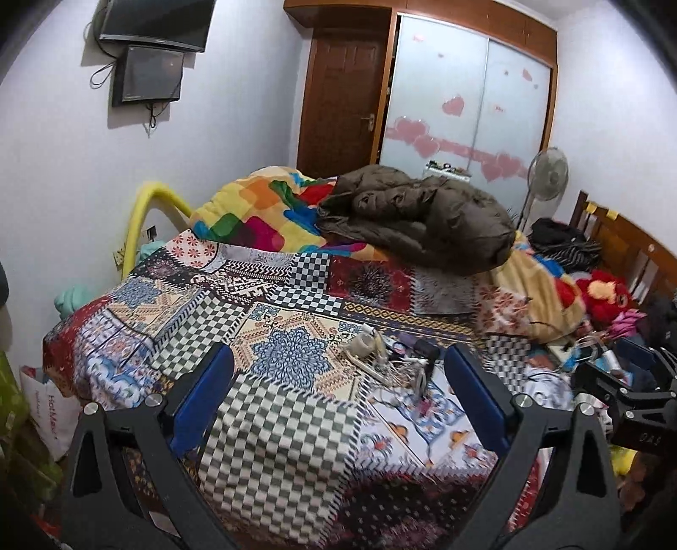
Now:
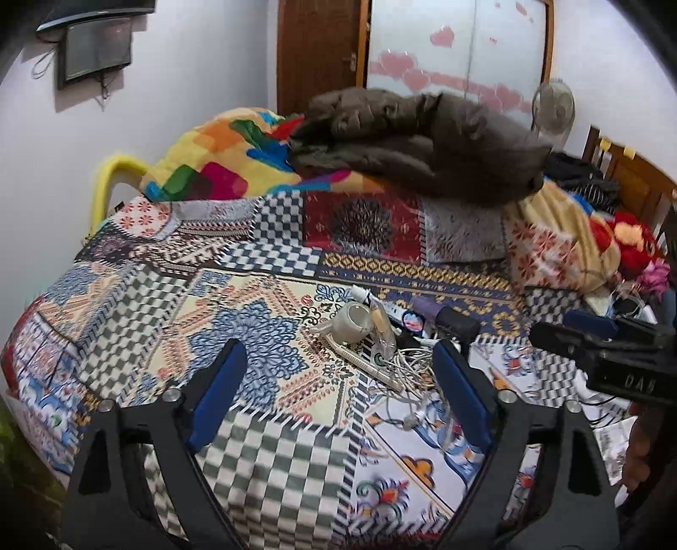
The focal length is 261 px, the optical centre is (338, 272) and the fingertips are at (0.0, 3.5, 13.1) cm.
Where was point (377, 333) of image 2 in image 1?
[377, 352]
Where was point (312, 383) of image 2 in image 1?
[336, 377]
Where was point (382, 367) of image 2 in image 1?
[379, 372]
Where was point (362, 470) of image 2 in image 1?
[364, 428]
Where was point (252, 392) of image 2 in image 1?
[298, 380]
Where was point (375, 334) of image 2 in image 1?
[376, 353]
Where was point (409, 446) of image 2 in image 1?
[393, 417]
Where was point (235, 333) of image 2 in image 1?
[286, 345]
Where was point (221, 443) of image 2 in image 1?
[276, 409]
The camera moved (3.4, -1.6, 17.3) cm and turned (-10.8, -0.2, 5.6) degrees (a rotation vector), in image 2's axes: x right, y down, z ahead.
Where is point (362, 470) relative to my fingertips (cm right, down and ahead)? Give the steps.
Match in image 1: (364, 428)
Lens distortion: too large to triangulate
Depth by eye ≈ 16.7 cm
Right of the camera ≈ 1.9 cm
Down from the camera ≈ 16.2 cm
From the fingertips = (right, down, depth) − fingertips = (1.9, 16.2, 16.7) − (0.0, 3.5, 13.1) = (1.9, 12.7, 3.6) cm
Between the fingers? no
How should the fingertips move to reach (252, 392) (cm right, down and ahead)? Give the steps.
Match in image 1: (298, 380)
Lens distortion: large, but it mostly cancels out here
Corrected for the turn = (298, 380) rotated by (10.8, 0.2, -5.6) degrees = (309, 329)
Parallax in y = 329 − 392 = -63 px
Pixels from centre = 329 − 272 = 57 px
Depth = (focal length × move down − pixels from centre × move ahead) / parallax = (261 × (-1.6) − 57 × 17.3) / (-63) = (-417.6 − 986.1) / (-63) = -1403.7 / (-63) = 22.3 cm
Right of the camera ≈ -8.3 cm
Down from the camera ≈ 11.6 cm
From the fingertips = (right, down, depth) − fingertips = (-8.3, 11.6, 22.3) − (0.0, 3.5, 13.1) = (-8.3, 8.1, 9.2) cm
Between the fingers? no
